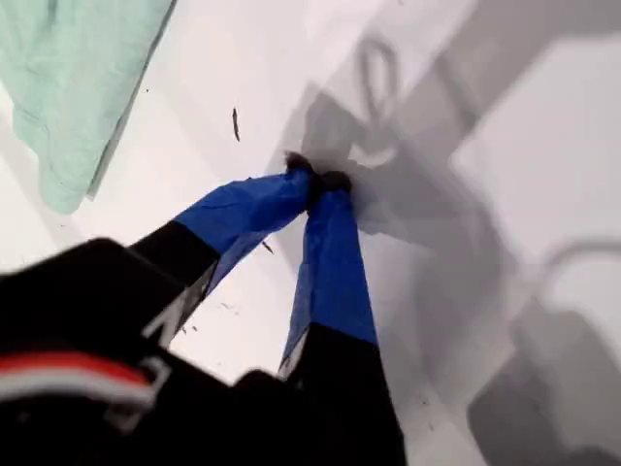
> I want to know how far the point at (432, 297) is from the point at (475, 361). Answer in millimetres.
21 millimetres
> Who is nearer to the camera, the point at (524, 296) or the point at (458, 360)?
the point at (524, 296)
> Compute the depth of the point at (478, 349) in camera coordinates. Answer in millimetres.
133 millimetres
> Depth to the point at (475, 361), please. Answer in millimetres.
135 millimetres
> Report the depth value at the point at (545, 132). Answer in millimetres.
99 millimetres
